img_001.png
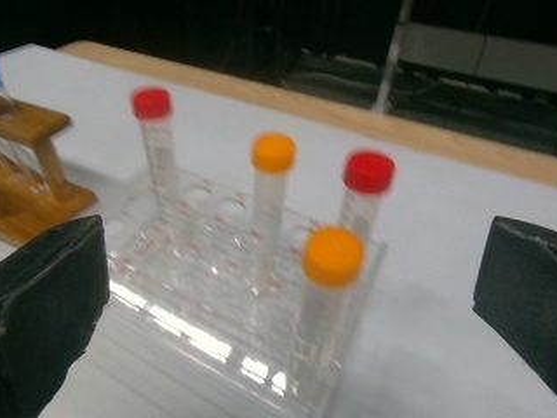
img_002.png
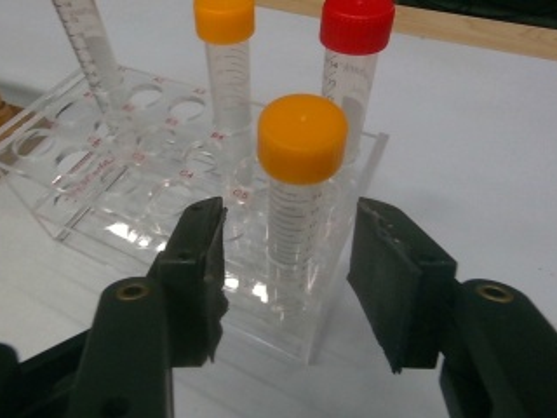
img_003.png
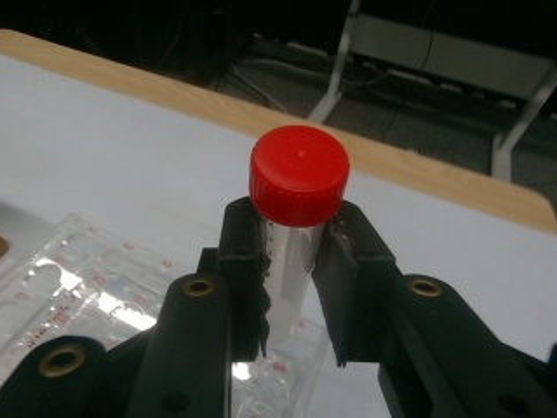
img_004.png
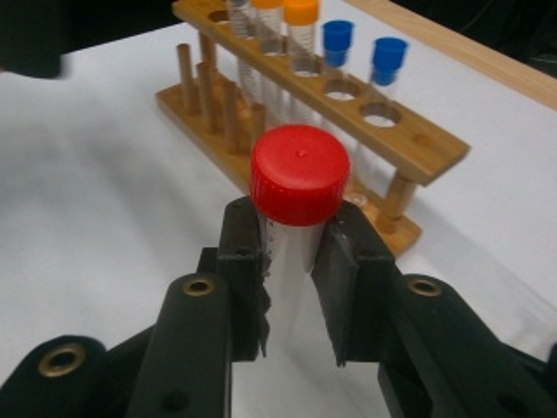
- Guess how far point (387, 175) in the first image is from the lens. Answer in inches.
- Judging by eye, point (387, 175) in the first image is 6.2 inches from the camera.
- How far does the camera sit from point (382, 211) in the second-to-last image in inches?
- Point (382, 211) in the second-to-last image sits 13.9 inches from the camera.
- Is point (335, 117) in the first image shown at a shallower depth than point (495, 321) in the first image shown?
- nope
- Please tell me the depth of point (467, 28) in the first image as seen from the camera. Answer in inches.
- The distance from the camera to point (467, 28) in the first image is 69.4 inches.
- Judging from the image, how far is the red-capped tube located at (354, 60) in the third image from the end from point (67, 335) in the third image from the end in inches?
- Measured point to point, the red-capped tube located at (354, 60) in the third image from the end and point (67, 335) in the third image from the end are 6.8 inches apart.
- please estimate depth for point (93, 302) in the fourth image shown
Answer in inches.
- The camera is separated from point (93, 302) in the fourth image shown by 8.6 inches.
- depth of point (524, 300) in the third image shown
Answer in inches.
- Point (524, 300) in the third image shown is at a depth of 11.9 inches.
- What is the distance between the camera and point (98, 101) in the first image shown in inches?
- Point (98, 101) in the first image shown is at a depth of 17.7 inches.
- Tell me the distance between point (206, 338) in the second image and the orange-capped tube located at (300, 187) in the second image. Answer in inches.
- distance from point (206, 338) in the second image to the orange-capped tube located at (300, 187) in the second image is roughly 1.6 inches
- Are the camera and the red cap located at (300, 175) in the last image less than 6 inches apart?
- yep
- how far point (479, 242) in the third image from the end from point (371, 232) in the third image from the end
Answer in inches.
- The segment joining point (479, 242) in the third image from the end and point (371, 232) in the third image from the end has a length of 5.8 inches.
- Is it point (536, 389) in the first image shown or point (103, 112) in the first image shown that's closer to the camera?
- For point (536, 389) in the first image shown versus point (103, 112) in the first image shown, closer to the camera is point (536, 389) in the first image shown.
